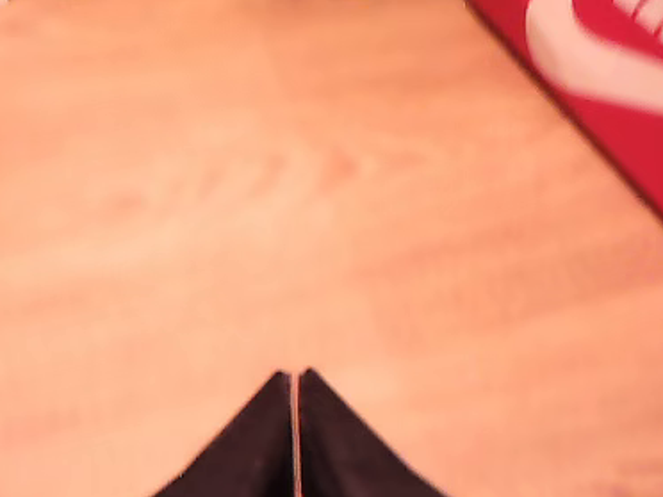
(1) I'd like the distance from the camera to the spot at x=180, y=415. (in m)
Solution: 0.238 meters
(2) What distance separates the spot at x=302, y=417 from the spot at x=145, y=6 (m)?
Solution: 0.350 meters
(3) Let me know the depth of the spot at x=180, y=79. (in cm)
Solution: 36.6 centimeters
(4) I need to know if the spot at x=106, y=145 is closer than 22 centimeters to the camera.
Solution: no
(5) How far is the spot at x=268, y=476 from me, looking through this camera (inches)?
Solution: 3.9 inches
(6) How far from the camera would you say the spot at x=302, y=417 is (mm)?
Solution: 115 millimeters
